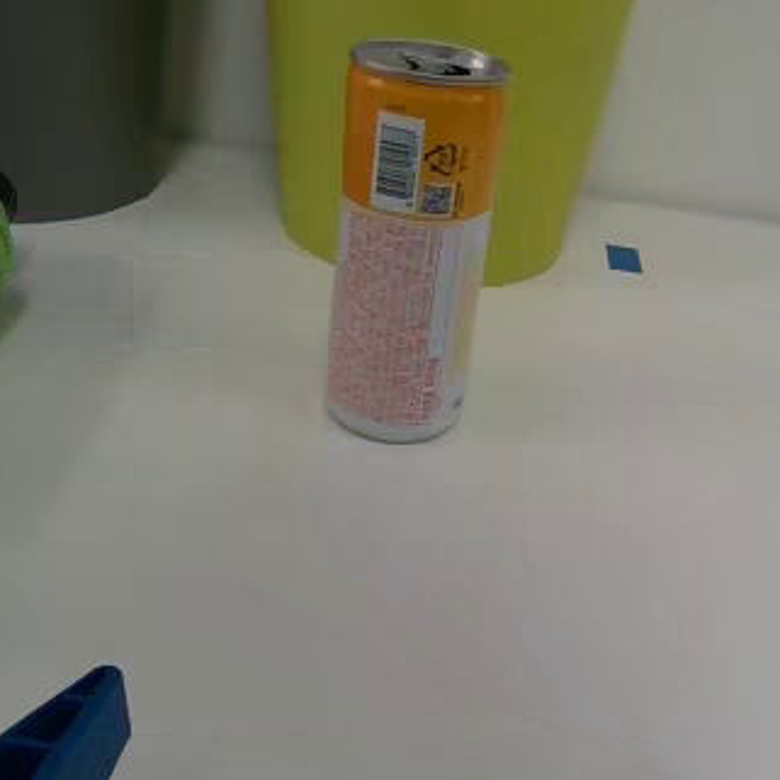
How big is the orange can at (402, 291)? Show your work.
Actual size: about 13.8 cm
Opposite edges: (385, 438), (432, 45)
Apparent size = sqrt((432 - 385)^2 + (438 - 45)^2) = 396 px
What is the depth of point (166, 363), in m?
0.380
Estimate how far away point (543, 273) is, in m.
0.513
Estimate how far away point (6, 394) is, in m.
0.346
